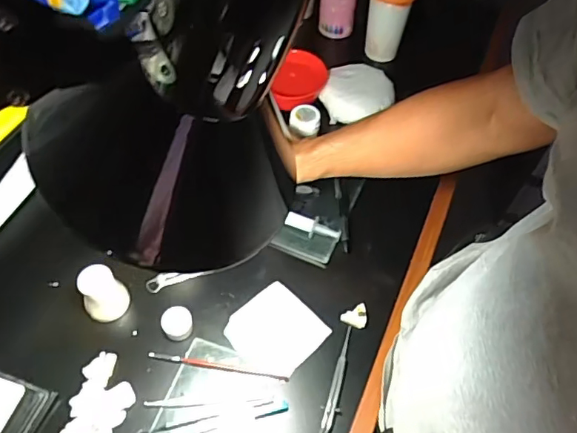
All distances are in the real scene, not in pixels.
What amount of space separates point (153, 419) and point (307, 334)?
19.5 centimetres

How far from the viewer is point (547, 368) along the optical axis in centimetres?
30.4

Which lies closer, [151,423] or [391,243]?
[151,423]

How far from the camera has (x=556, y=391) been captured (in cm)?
29.1

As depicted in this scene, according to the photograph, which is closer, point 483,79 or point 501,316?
point 501,316

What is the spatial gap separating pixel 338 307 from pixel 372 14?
46.7 cm

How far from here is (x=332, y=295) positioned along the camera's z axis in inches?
25.81

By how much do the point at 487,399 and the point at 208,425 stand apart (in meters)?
0.324

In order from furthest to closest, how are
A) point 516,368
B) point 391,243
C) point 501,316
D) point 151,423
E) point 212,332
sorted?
1. point 391,243
2. point 212,332
3. point 151,423
4. point 501,316
5. point 516,368

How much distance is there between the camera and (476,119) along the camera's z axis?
492mm

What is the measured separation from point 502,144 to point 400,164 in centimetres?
10.3

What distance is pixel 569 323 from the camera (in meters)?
0.302

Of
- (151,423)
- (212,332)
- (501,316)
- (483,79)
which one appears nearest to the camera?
(501,316)

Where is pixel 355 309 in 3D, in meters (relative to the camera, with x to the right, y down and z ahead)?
(0.082, 0.114, 0.631)

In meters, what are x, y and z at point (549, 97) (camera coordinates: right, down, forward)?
(0.198, -0.090, 0.393)

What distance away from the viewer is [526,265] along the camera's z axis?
1.215 ft

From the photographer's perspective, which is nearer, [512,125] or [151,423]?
[512,125]

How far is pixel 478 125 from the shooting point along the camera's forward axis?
0.494 m

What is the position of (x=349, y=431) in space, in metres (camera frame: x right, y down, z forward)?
(0.067, 0.233, 0.557)

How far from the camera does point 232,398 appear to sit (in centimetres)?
57.7

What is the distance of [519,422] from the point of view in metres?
0.313

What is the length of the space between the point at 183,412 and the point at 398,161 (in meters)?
0.359

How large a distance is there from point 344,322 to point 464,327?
0.797 feet
